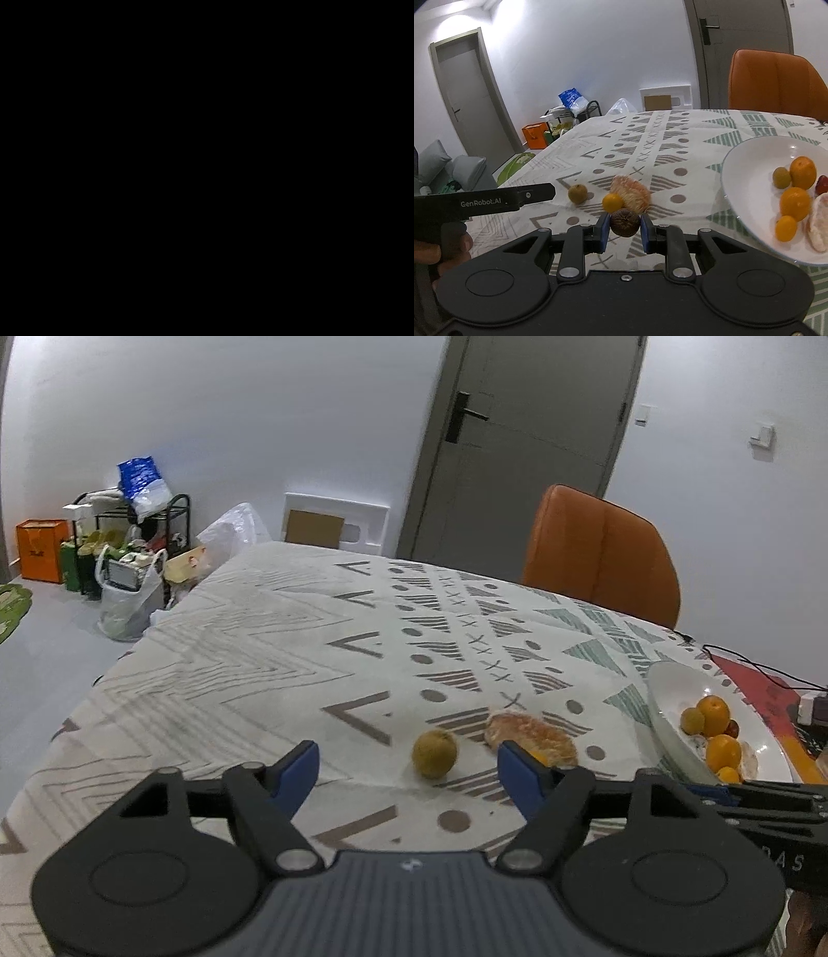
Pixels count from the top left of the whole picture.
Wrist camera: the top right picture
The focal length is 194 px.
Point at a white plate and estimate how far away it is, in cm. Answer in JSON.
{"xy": [747, 181], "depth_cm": 20.5}
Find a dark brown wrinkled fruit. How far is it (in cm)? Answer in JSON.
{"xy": [625, 222], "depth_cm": 12.4}
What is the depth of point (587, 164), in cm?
33.1
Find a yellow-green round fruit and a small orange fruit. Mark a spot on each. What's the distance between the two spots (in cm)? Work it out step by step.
Yellow-green round fruit: at (577, 193), depth ≈ 25.6 cm
Small orange fruit: at (612, 202), depth ≈ 22.9 cm
Gap in the image plane ≈ 4.9 cm
Depth gap = 25.6 − 22.9 = 2.7 cm
Distance = √(gap in the image plane² + depth gap²) = √(4.9² + 2.7²) = 5.6 cm
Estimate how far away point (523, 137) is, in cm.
252.5
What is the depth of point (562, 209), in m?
0.261
